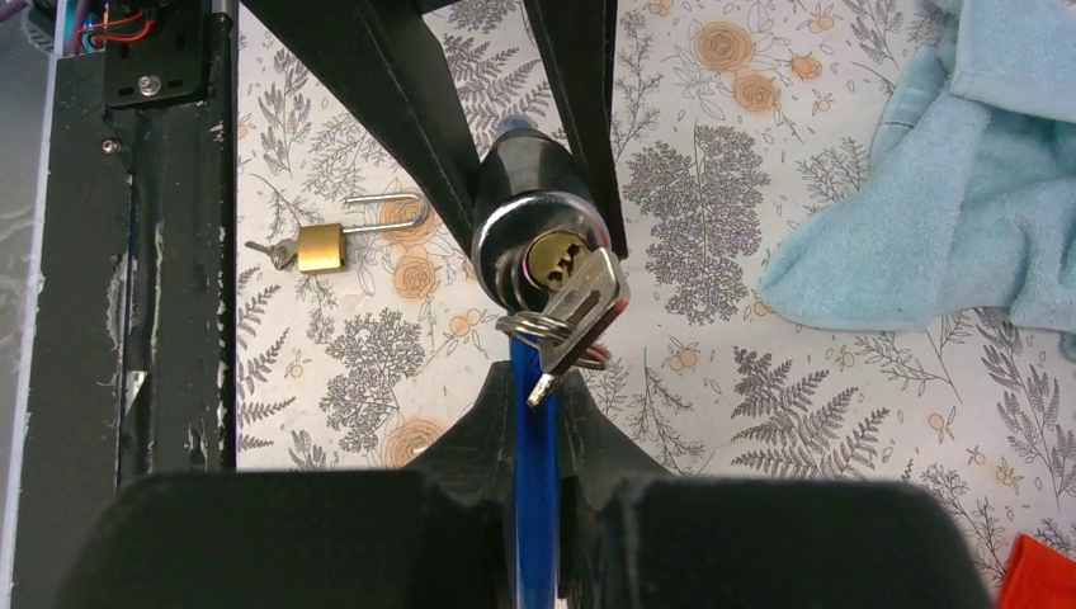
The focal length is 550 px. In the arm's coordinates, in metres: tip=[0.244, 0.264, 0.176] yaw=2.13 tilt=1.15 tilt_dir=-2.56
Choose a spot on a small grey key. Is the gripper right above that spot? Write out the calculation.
Small grey key: at (588, 303)
Where the gripper would land: (540, 378)
Offset right in the image ≈ 0.011 m
Offset up in the image ≈ 0.001 m
Image right, in the arm's axes = (cos(yaw), sin(yaw)) = (cos(2.13), sin(2.13)) = (-0.531, 0.848)
Image up, in the arm's axes = (-sin(yaw), cos(yaw)) = (-0.848, -0.531)
Move = offset right * image right + offset up * image up = 0.011 * (-0.531, 0.848) + 0.001 * (-0.848, -0.531) = (-0.007, 0.009) m
New position = tip + move = (0.244, 0.264) + (-0.007, 0.009) = (0.237, 0.273) m
Distance to move = sqrt((-0.007)^2 + 0.009^2) = 0.011 m
Lined up (within 0.02 m)? 0.011 < 0.02, so yes
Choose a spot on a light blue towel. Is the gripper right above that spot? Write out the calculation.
Light blue towel: at (951, 240)
Where the gripper would land: (540, 378)
Offset right in the image ≈ 0.206 m
Offset up in the image ≈ 0.087 m
Image right, in the arm's axes = (cos(yaw), sin(yaw)) = (cos(2.13), sin(2.13)) = (-0.531, 0.848)
Image up, in the arm's axes = (-sin(yaw), cos(yaw)) = (-0.848, -0.531)
Move = offset right * image right + offset up * image up = 0.206 * (-0.531, 0.848) + 0.087 * (-0.848, -0.531) = (-0.183, 0.128) m
New position = tip + move = (0.244, 0.264) + (-0.183, 0.128) = (0.061, 0.392) m
Distance to move = sqrt((-0.183)^2 + 0.128^2) = 0.223 m
Lined up (within 0.02 m)? 0.223 >= 0.02, so no
